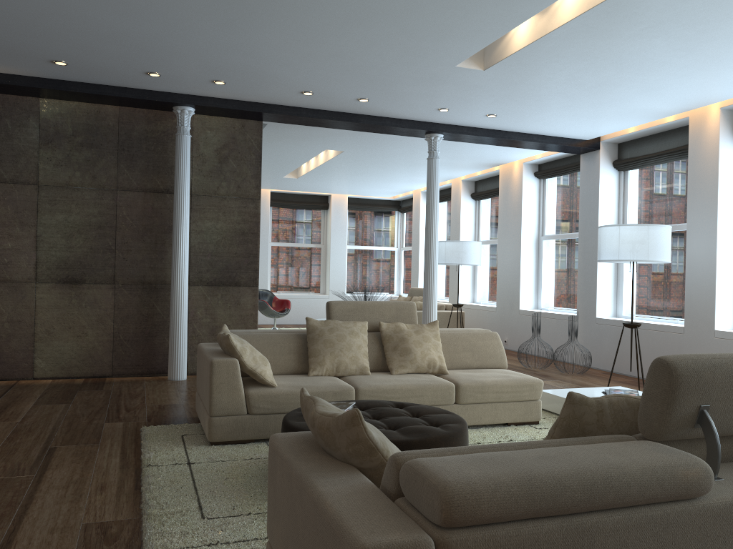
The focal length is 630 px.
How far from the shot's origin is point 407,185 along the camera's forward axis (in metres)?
12.8

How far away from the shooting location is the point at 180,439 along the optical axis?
14.1 ft

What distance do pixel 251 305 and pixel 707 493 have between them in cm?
601

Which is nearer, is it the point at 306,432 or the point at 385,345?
the point at 306,432

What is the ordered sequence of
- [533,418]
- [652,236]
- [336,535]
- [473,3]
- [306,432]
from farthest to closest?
[652,236], [533,418], [473,3], [306,432], [336,535]

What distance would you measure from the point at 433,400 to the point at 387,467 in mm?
2999

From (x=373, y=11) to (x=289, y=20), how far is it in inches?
25.0

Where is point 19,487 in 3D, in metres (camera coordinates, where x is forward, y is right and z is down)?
(3.33, -1.82, 1.12)

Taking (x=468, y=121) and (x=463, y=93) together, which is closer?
(x=463, y=93)

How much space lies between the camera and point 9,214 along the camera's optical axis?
6430mm

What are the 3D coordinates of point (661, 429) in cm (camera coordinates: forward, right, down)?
(188, 87, 46)

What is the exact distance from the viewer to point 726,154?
21.9ft

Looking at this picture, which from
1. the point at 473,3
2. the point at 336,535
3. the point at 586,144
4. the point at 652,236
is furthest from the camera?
the point at 586,144

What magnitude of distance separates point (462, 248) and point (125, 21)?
6.18 meters

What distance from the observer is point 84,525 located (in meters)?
2.87

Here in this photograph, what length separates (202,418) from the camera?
176 inches

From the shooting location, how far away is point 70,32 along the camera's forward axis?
4.94 m

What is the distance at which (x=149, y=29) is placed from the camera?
484 centimetres

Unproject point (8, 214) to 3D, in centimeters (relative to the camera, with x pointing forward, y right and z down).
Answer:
(643, -363, -61)

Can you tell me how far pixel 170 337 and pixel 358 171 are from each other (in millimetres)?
5484

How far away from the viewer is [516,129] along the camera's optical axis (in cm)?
777

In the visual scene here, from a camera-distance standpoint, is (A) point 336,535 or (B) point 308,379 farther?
(B) point 308,379

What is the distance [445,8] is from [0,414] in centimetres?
453
